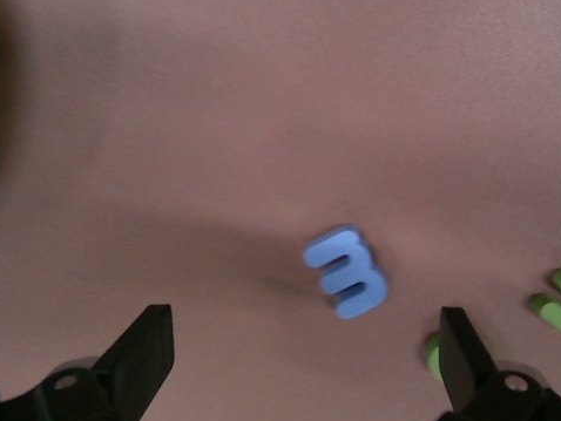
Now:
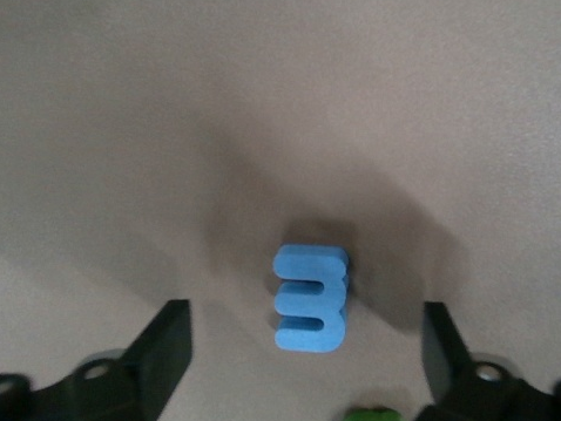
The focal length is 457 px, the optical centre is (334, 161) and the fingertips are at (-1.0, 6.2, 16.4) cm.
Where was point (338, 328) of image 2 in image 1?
[379, 281]
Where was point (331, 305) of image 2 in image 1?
[364, 267]
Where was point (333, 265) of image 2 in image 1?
[348, 238]
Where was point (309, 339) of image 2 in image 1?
[361, 301]
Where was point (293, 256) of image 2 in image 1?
[318, 246]
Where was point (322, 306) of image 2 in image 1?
[357, 272]
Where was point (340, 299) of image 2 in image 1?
[367, 259]
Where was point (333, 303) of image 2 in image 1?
[364, 264]
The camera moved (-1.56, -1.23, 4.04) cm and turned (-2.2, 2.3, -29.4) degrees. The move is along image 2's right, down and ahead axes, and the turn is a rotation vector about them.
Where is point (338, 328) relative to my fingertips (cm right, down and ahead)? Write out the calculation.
In image 1: (379, 281)
Lens distortion: small
With the camera's turn undone = (379, 281) rotated by (2.2, -2.3, 29.4) degrees = (301, 265)
Parallax in y = 265 - 328 = -63 px
Pixels from centre = 265 - 161 = 104 px
Depth = (focal length * move down - pixels from centre * move ahead) / parallax = (457 * (-1.23) - 104 * 4.04) / (-63) = (-562.11 - 420.16) / (-63) = -982.27 / (-63) = 15.6 cm
Right of the camera = (x - centre x) * depth / focal length = (338 - 334) * 15.6 / 457 = 0.1 cm
Down from the camera = (y - centre y) * depth / focal length = (328 - 161) * 15.6 / 457 = 5.7 cm
Offset = (right, down, depth) - fingertips = (0.1, 5.7, 15.6) - (-1.0, 6.2, 16.4) = (1.1, -0.5, -0.8) cm
If I closed now, would that point be between the fingertips? yes
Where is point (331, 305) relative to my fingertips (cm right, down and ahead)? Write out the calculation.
In image 1: (364, 267)
Lens distortion: small
With the camera's turn undone = (364, 267) rotated by (2.2, -2.3, 29.4) degrees = (295, 246)
Parallax in y = 246 - 305 = -59 px
Pixels from centre = 246 - 161 = 85 px
Depth = (focal length * move down - pixels from centre * move ahead) / parallax = (457 * (-1.23) - 85 * 4.04) / (-59) = (-562.11 - 343.4) / (-59) = -905.51 / (-59) = 15.3 cm
Right of the camera = (x - centre x) * depth / focal length = (331 - 334) * 15.3 / 457 = -0.1 cm
Down from the camera = (y - centre y) * depth / focal length = (305 - 161) * 15.3 / 457 = 4.8 cm
Offset = (right, down, depth) - fingertips = (-0.1, 4.8, 15.3) - (-1.0, 6.2, 16.4) = (0.9, -1.4, -1.1) cm
If I closed now, would that point be between the fingertips? maybe
